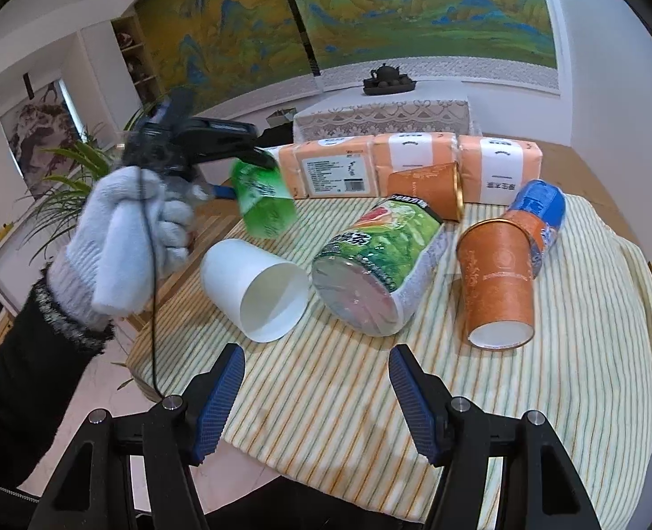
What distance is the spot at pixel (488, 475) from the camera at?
0.117 m
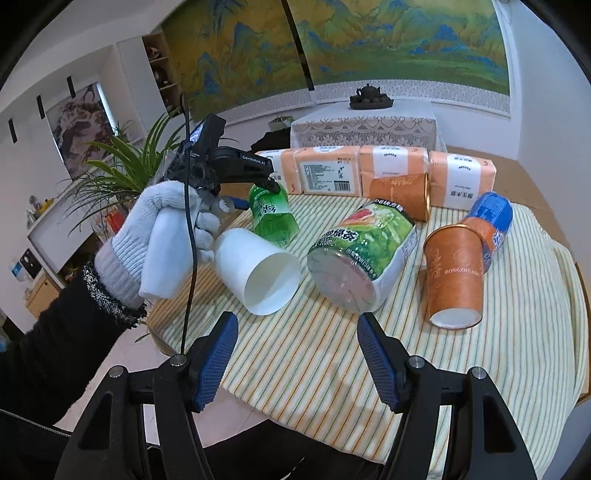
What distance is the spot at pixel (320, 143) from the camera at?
1.035 m
